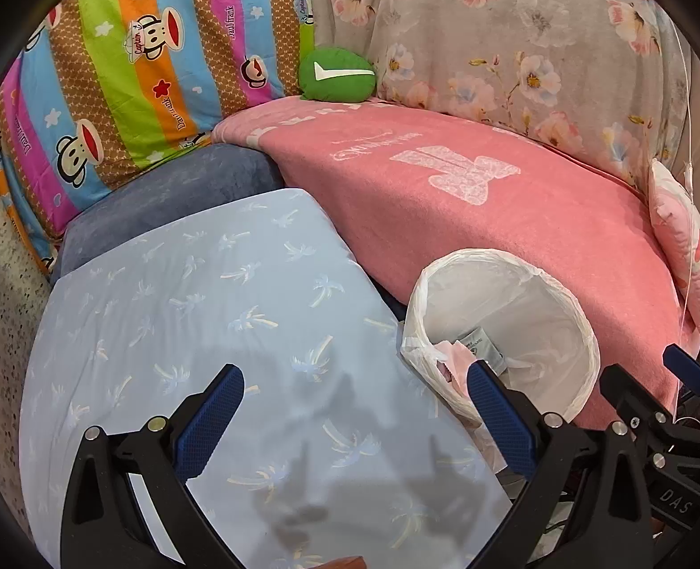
Operator: Can you tell if the spot at pixel (490, 398) is closer to the camera than the spot at pixel (552, 201)?
A. No
B. Yes
Robot: B. Yes
Operator: What is the depth value of the spot at pixel (232, 135)?
A. 282 centimetres
B. 524 centimetres
C. 81 centimetres
D. 151 centimetres
Robot: C. 81 centimetres
Operator: depth of the spot at pixel (453, 83)
A. 77 centimetres
B. 135 centimetres
C. 44 centimetres
Robot: A. 77 centimetres
Operator: Of the spot at pixel (389, 70) and the spot at pixel (283, 238), which is a longer way from the camera?
A. the spot at pixel (283, 238)
B. the spot at pixel (389, 70)
Robot: B. the spot at pixel (389, 70)
Operator: How far off is the spot at pixel (510, 102) from whoever took this picture?
A. 111 centimetres
B. 67 centimetres
Robot: B. 67 centimetres
Operator: If you stretched a string from the spot at pixel (232, 135) straight to the spot at pixel (453, 83), how long would it be?
A. 34 centimetres
B. 84 centimetres
C. 53 centimetres
Robot: B. 84 centimetres
